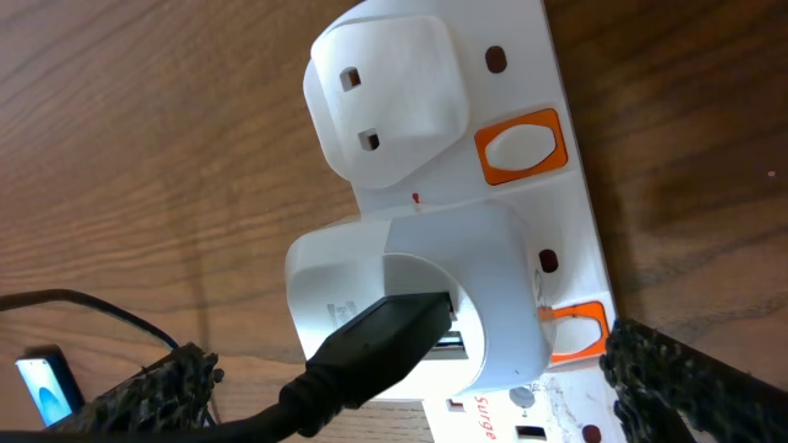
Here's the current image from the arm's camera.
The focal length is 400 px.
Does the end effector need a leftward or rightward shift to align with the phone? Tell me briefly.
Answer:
The phone is positioned to the gripper's left.
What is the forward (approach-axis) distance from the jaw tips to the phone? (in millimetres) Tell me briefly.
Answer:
The approach depth from the fingertips to the phone is about 167 millimeters.
